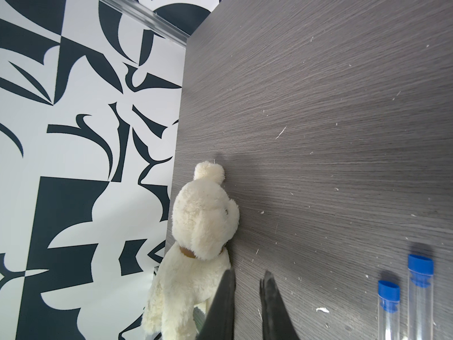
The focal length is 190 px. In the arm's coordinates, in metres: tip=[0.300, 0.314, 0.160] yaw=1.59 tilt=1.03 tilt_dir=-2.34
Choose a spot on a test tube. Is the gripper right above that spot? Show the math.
Test tube: pixel (420, 265)
Spot straight below the gripper: (256, 280)
Offset right in the image: about 0.041 m
Offset up in the image: about -0.006 m, ignoring height (the point only appears above the landing spot because of the viewpoint)
Image right, in the arm's axes = (cos(yaw), sin(yaw)) = (cos(1.59), sin(1.59)) = (-0.019, 1.000)
Image up, in the arm's axes = (-sin(yaw), cos(yaw)) = (-1.000, -0.019)
Move = offset right * image right + offset up * image up = 0.041 * (-0.019, 1.000) + (-0.006) * (-1.000, -0.019) = (0.005, 0.041) m
New position = tip + move = (0.300, 0.314) + (0.005, 0.041) = (0.305, 0.355) m
Length of the move = sqrt(0.005^2 + 0.041^2) = 0.041 m
Lined up (within 0.02 m)? 0.041 >= 0.02, so no
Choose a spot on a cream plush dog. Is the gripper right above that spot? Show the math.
Cream plush dog: pixel (195, 262)
Spot straight below the gripper: (256, 280)
Offset right in the image: about -0.214 m
Offset up in the image: about -0.040 m, ignoring height (the point only appears above the landing spot because of the viewpoint)
Image right, in the arm's axes = (cos(yaw), sin(yaw)) = (cos(1.59), sin(1.59)) = (-0.019, 1.000)
Image up, in the arm's axes = (-sin(yaw), cos(yaw)) = (-1.000, -0.019)
Move = offset right * image right + offset up * image up = -0.214 * (-0.019, 1.000) + (-0.040) * (-1.000, -0.019) = (0.044, -0.213) m
New position = tip + move = (0.300, 0.314) + (0.044, -0.213) = (0.344, 0.101) m
Length of the move = sqrt(0.044^2 + (-0.213)^2) = 0.217 m
Lined up (within 0.02 m)? 0.217 >= 0.02, so no
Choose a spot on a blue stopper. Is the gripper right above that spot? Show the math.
Blue stopper: pixel (388, 289)
Spot straight below the gripper: (256, 280)
Offset right in the image: about 0.017 m
Offset up in the image: about -0.028 m
Image right, in the arm's axes = (cos(yaw), sin(yaw)) = (cos(1.59), sin(1.59)) = (-0.019, 1.000)
Image up, in the arm's axes = (-sin(yaw), cos(yaw)) = (-1.000, -0.019)
Move = offset right * image right + offset up * image up = 0.017 * (-0.019, 1.000) + (-0.028) * (-1.000, -0.019) = (0.028, 0.018) m
New position = tip + move = (0.300, 0.314) + (0.028, 0.018) = (0.328, 0.332) m
Length of the move = sqrt(0.028^2 + 0.018^2) = 0.033 m
Lined up (within 0.02 m)? 0.033 >= 0.02, so no
